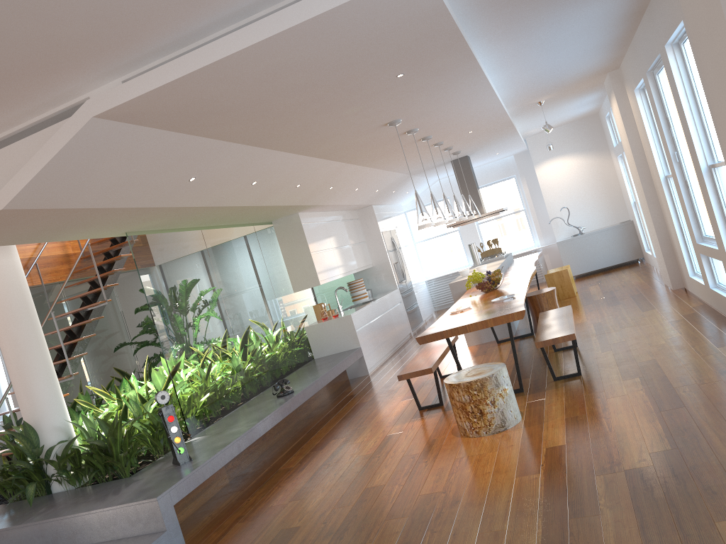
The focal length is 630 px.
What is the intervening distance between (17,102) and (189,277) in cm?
312

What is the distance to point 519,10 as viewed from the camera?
419 centimetres

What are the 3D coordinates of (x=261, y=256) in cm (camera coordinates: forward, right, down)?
(772, -125, -19)

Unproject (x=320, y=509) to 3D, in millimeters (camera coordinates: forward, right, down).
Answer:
(3949, -265, 1494)

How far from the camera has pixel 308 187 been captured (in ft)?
22.8

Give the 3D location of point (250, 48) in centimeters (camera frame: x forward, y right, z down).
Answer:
(295, -53, -105)

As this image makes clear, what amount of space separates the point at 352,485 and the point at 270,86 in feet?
8.55

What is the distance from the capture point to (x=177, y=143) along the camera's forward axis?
406 cm

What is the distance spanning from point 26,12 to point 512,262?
8.44 metres

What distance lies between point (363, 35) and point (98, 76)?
1.36m

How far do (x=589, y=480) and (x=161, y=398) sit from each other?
304 centimetres

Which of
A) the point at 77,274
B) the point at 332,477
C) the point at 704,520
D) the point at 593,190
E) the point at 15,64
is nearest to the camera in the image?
the point at 704,520

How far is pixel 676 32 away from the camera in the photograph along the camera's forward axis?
4541 millimetres

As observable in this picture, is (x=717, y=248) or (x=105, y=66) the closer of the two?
(x=105, y=66)

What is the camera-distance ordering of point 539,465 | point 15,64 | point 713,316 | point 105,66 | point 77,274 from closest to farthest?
point 15,64 → point 105,66 → point 539,465 → point 713,316 → point 77,274

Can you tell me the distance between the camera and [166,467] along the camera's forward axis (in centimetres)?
470

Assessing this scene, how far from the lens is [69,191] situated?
3.73m

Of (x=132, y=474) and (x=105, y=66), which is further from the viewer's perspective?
(x=132, y=474)

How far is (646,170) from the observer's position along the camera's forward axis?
7459 millimetres

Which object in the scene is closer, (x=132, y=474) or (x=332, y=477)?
(x=332, y=477)

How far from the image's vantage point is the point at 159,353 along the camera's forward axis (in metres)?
9.23

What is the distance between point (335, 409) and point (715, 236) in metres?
3.93

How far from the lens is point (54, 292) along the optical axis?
773 centimetres
